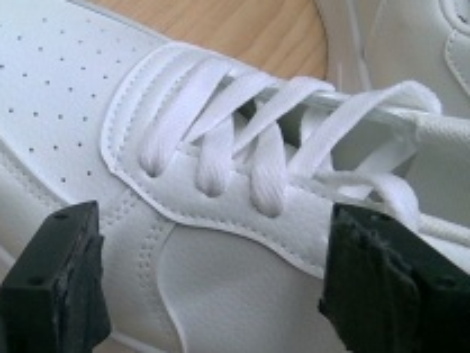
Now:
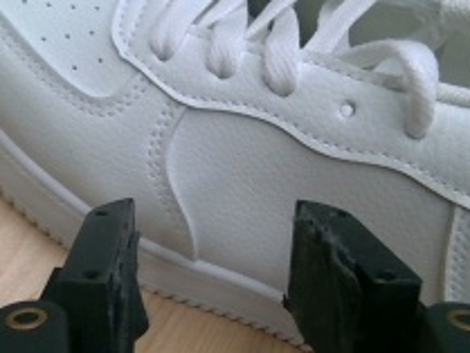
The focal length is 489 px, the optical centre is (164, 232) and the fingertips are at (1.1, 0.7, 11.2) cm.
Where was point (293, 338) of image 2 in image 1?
out of view
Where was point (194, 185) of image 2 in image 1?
[183, 294]
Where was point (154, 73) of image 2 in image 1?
[142, 189]
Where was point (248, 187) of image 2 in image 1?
[237, 297]
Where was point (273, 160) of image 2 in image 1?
[261, 275]
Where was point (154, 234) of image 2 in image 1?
[145, 337]
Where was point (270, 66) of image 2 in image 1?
[258, 189]
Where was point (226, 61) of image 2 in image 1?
[214, 181]
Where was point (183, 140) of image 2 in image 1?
[172, 254]
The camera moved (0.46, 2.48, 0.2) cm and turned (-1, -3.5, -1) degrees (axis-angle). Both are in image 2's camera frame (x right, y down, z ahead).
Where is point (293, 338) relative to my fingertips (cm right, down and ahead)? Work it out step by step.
Same point in image 1: out of view, so can't triangulate
Depth ≈ 17.1 cm
Right of the camera = (x − centre x) × depth ÷ focal length = (293 − 164) × 17.1 ÷ 489 = 4.5 cm
Down from the camera = (y − centre y) × depth ÷ focal length = (338 − 232) × 17.1 ÷ 489 = 3.7 cm
From the fingertips = (right, down, depth) − fingertips = (4.5, 3.7, 17.1) − (1.1, 0.7, 11.2) = (3.4, 3.0, 5.9) cm
Is that point where the fingertips would close? no
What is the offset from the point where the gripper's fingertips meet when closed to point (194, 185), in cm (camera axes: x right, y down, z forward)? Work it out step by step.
Same point in image 1: (183, 294)
Lens distortion: small
Corrected for the turn = (183, 294) rotated by (1, 3.5, 1) degrees = (212, 286)
Shift in y = 286 − 185 = 101 px
Pixels from centre = 286 − 232 = 54 px
Depth = (focal length × move down − pixels from centre × move ahead) ÷ shift = (489 × 2.48 − 54 × 0.2) ÷ 101 = (1212.72 − 10.8) ÷ 101 = 1201.92 ÷ 101 = 11.9 cm
Right of the camera = (x − centre x) × depth ÷ focal length = (194 − 164) × 11.9 ÷ 489 = 0.7 cm
Down from the camera = (y − centre y) × depth ÷ focal length = (185 − 232) × 11.9 ÷ 489 = -1.1 cm
From the fingertips = (right, down, depth) − fingertips = (0.7, -1.1, 11.9) − (1.1, 0.7, 11.2) = (-0.4, -1.8, 0.7) cm
Is that point where the fingertips would close? maybe
